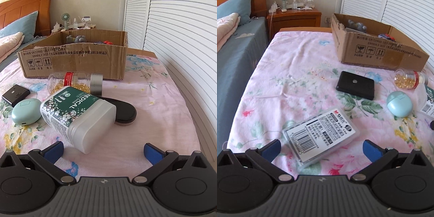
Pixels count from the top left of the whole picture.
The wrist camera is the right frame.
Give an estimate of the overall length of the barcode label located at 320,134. 0.079 metres.
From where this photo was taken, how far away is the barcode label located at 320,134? 0.156 metres.
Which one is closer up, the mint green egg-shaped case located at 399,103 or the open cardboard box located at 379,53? The mint green egg-shaped case.
